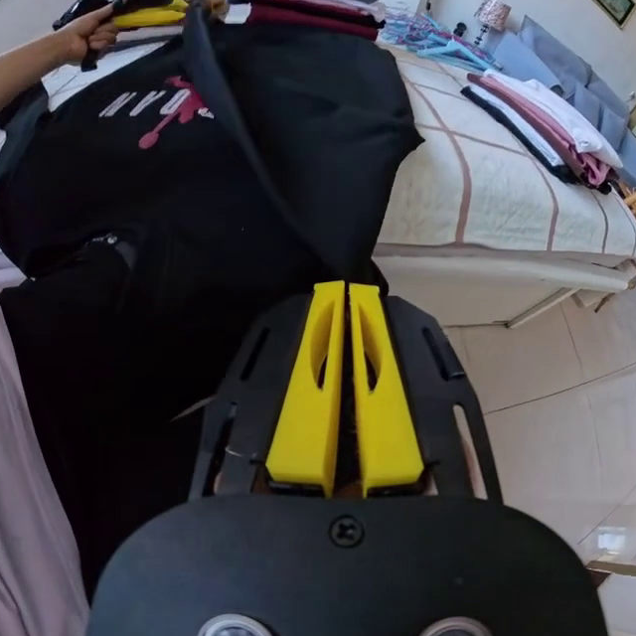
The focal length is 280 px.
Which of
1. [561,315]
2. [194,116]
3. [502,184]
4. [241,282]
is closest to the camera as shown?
[241,282]

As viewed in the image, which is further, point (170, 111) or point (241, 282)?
point (170, 111)

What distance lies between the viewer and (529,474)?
2.019 feet

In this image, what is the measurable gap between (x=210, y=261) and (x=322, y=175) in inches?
4.73

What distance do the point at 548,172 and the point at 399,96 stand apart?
0.866 ft

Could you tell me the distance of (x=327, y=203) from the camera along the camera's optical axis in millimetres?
215

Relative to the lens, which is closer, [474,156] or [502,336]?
[474,156]

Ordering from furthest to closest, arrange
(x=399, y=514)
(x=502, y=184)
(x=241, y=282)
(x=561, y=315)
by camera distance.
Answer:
(x=561, y=315) → (x=502, y=184) → (x=241, y=282) → (x=399, y=514)

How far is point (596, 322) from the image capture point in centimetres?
92.6

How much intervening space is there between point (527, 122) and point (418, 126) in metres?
0.240

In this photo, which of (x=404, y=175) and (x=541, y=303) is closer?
(x=404, y=175)

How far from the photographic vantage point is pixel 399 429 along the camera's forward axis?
0.066m

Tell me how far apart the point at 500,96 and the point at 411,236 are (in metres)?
0.373

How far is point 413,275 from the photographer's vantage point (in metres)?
0.343

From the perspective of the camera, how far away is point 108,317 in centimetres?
16.2

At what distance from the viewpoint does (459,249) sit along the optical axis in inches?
12.14

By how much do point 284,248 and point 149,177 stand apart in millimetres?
153

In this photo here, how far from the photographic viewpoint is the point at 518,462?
630mm

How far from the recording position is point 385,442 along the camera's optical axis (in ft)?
0.209

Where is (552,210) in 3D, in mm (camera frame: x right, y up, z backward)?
(324, 157, -287)

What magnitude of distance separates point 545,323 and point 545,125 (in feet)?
2.752

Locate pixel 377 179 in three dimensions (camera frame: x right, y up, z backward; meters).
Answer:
(0.050, 0.124, -0.228)

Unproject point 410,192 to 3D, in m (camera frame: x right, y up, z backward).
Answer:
(0.094, 0.132, -0.264)
